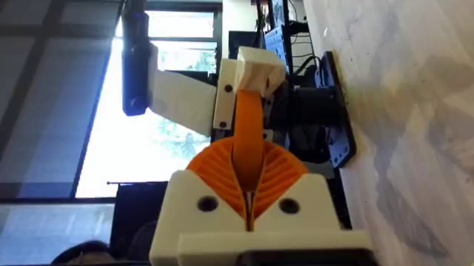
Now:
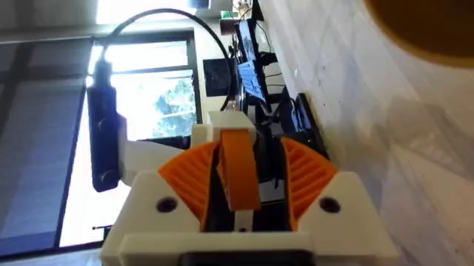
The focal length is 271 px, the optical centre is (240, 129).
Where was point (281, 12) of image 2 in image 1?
out of view
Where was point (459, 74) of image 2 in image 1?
out of view
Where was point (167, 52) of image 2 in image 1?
[193, 22]
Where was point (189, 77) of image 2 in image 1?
[213, 50]
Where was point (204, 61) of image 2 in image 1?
[230, 33]
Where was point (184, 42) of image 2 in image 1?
[212, 14]
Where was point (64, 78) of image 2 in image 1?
[91, 38]
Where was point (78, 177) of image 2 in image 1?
[97, 135]
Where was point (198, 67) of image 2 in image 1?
[222, 39]
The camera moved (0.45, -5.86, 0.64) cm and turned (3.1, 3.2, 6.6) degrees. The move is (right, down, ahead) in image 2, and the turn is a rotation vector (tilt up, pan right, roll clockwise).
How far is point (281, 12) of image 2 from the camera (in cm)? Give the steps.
Match in image 1: out of view, so can't triangulate
Depth ~ 53.4 cm
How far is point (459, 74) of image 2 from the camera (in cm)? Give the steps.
Match in image 1: out of view, so can't triangulate
Depth ~ 18.2 cm
